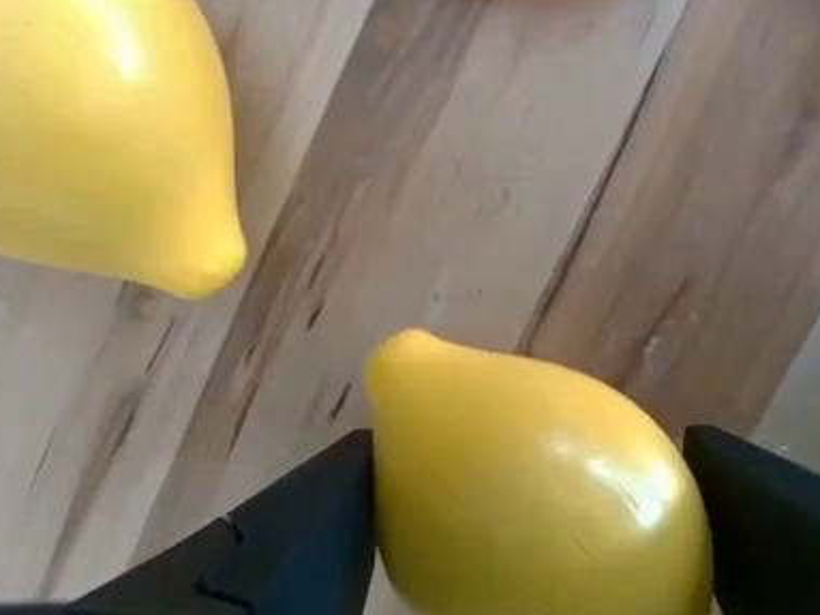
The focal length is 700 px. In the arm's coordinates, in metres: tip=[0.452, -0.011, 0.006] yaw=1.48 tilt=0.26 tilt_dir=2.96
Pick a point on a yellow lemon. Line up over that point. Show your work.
Yellow lemon: at (540, 526)
Spot straight below the gripper: (545, 449)
Error right in the image ≈ -0.004 m
Error up in the image ≈ -0.001 m
Image right, in the arm's axes = (cos(yaw), sin(yaw)) = (cos(1.48), sin(1.48)) = (0.091, 0.996)
Image up, in the arm's axes = (-sin(yaw), cos(yaw)) = (-0.996, 0.091)
Move = error right × image right + error up × image up = -0.004 × (0.091, 0.996) + (-0.001) × (-0.996, 0.091) = (0.001, -0.004) m
Target = tip + move = (0.452, -0.011) + (0.001, -0.004) = (0.453, -0.015) m
Length of the move = √(0.001² + (-0.004)²) = 0.004 m
Lined up before the move (within 0.02 m)? 0.004 < 0.02, so yes
